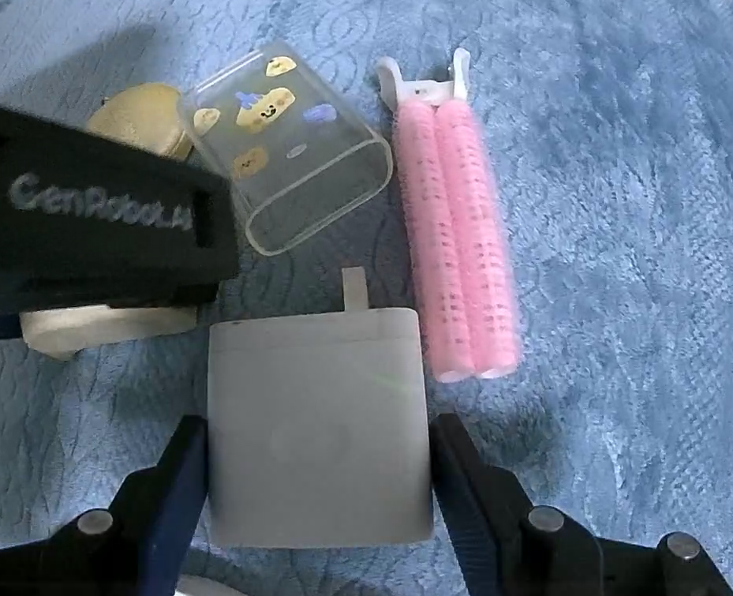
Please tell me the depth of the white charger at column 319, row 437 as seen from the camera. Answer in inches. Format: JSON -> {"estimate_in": 4.2}
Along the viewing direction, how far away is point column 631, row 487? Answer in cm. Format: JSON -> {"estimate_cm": 11.7}
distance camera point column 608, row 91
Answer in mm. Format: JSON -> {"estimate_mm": 159}
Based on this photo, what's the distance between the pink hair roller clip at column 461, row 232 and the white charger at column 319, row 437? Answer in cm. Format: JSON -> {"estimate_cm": 6.3}
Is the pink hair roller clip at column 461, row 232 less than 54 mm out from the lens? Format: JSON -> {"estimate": false}
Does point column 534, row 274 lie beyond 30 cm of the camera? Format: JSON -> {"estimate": false}
